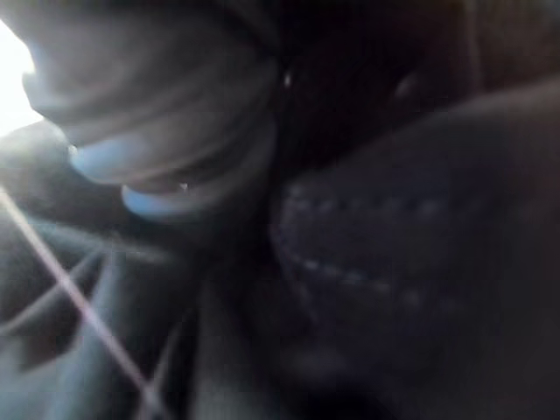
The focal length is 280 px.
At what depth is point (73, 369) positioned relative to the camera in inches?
2.25

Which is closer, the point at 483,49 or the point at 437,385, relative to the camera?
the point at 437,385

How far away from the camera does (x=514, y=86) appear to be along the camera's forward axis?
7.8cm

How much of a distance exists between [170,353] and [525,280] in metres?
0.06

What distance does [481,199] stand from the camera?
4.8cm

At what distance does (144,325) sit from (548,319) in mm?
72

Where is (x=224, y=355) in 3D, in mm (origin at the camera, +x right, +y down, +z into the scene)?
(-8, 26, 55)

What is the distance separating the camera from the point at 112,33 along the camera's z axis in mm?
62

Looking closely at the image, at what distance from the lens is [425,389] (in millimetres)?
46

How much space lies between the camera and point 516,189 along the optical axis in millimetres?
43

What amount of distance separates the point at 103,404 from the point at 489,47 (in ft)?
0.43

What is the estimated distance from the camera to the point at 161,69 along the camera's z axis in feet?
0.20

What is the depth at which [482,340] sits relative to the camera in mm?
43

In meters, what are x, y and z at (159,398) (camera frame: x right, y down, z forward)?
(-0.021, 0.034, 0.054)

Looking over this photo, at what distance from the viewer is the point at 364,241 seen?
6.8 centimetres

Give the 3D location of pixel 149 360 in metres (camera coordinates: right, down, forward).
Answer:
(-0.025, 0.030, 0.060)

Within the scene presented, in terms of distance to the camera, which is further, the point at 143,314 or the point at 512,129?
the point at 143,314

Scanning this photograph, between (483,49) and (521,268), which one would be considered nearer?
(521,268)

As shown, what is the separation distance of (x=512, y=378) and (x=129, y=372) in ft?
0.22

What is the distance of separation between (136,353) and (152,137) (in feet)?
0.15

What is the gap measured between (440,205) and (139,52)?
0.244 feet
